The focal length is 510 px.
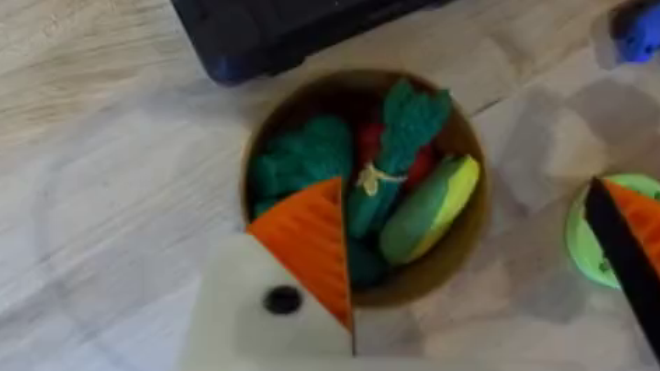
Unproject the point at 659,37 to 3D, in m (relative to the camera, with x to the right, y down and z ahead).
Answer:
(0.238, -0.107, 0.357)

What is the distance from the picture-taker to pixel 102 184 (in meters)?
0.353

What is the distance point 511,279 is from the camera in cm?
38.7

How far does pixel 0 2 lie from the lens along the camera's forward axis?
1.123 feet

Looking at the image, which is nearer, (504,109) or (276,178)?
(276,178)

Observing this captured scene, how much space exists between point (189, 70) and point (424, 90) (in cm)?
16.9

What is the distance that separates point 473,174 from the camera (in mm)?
283

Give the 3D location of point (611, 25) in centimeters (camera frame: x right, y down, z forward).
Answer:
(22.1, -12.5, 39.0)

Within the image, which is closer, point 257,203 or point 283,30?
point 257,203

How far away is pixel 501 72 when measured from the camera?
38.1 centimetres

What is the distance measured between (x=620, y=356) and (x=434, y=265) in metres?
0.215

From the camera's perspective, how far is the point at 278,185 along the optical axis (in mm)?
276

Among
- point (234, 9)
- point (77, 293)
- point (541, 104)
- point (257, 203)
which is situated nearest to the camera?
point (257, 203)

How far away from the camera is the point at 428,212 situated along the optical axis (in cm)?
28.6

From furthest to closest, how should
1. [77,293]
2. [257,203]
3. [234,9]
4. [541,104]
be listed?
[541,104]
[77,293]
[234,9]
[257,203]

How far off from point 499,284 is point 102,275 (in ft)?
0.943

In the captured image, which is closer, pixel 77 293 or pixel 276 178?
pixel 276 178

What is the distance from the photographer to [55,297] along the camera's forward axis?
35.2 cm

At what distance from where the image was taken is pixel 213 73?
0.318m

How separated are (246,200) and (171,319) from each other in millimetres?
143

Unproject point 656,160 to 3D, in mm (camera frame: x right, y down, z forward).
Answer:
(262, -20, 398)

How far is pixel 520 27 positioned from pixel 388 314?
0.785 ft

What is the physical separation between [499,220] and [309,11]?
20.9 centimetres
